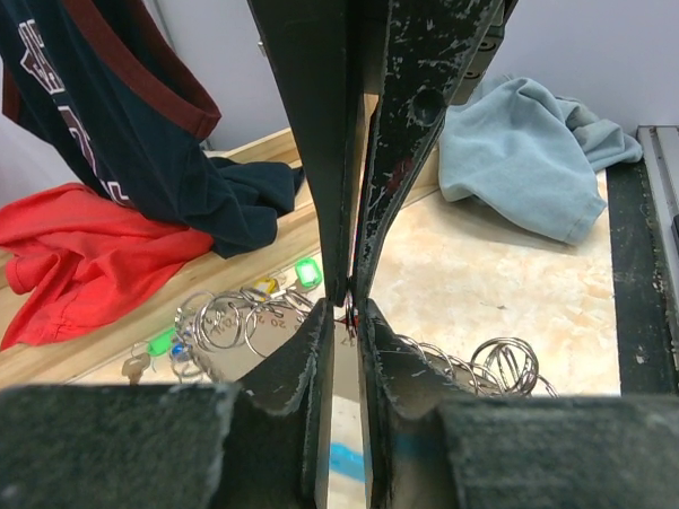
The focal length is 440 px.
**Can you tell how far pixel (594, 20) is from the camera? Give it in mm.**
approximately 517 millimetres

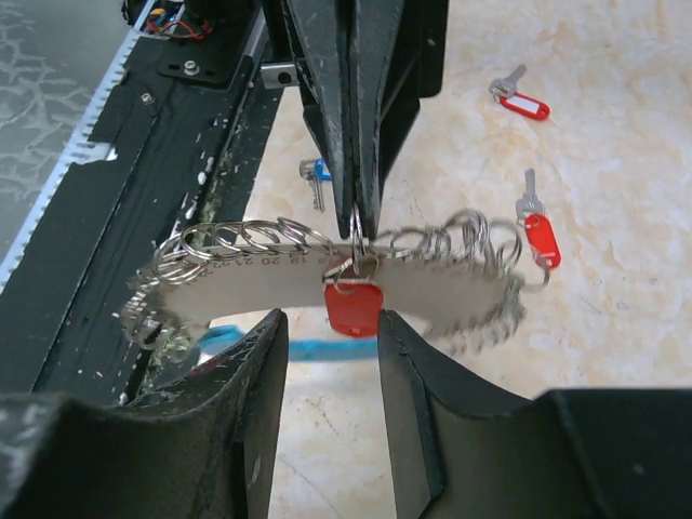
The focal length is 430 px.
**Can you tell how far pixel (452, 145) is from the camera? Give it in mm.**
approximately 383 millimetres

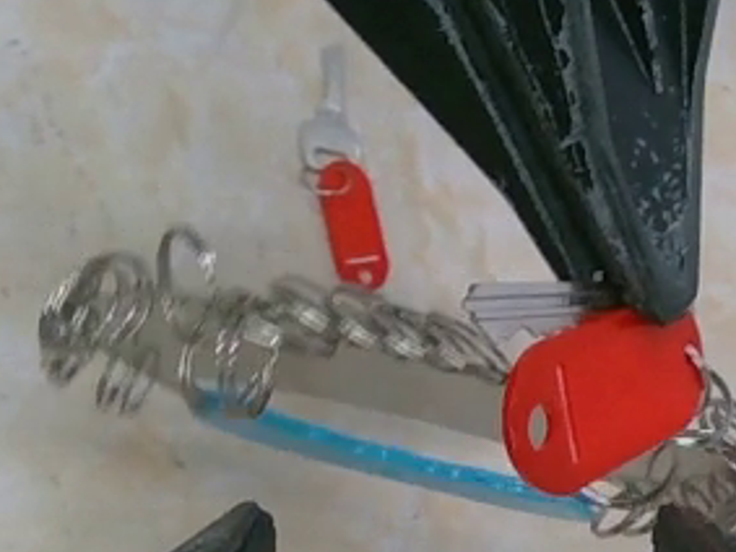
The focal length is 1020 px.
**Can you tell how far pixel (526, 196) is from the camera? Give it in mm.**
approximately 153 millimetres

